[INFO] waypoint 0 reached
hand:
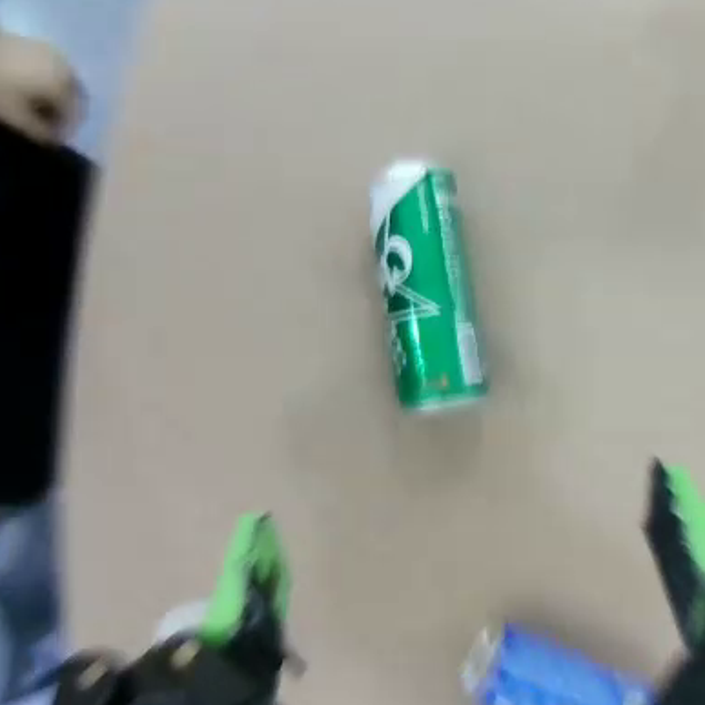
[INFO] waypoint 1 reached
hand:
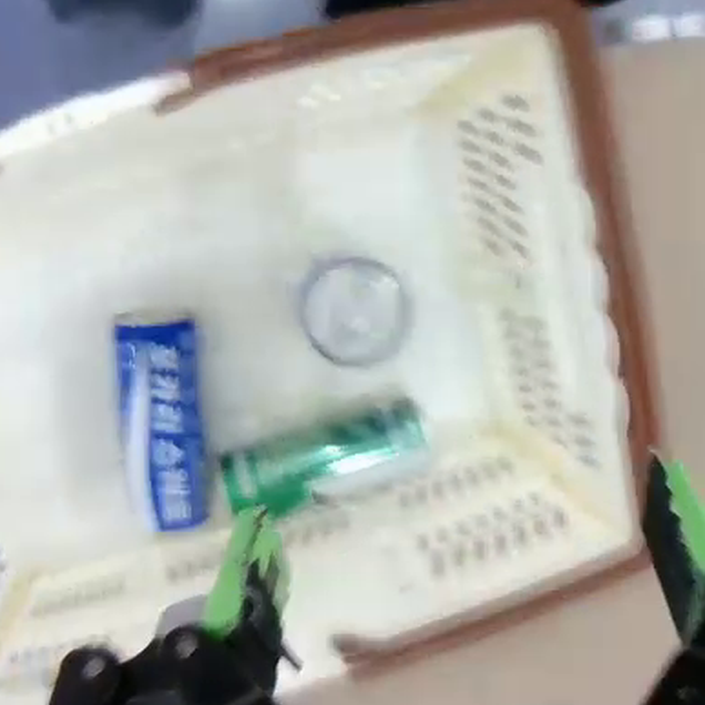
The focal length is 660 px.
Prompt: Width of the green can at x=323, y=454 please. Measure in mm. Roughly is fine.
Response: 46

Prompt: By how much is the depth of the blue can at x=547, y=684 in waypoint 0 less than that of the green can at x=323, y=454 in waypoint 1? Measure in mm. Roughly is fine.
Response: 60

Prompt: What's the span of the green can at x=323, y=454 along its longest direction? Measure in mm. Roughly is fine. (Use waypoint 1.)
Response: 127

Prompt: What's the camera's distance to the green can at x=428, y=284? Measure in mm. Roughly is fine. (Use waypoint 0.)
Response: 346

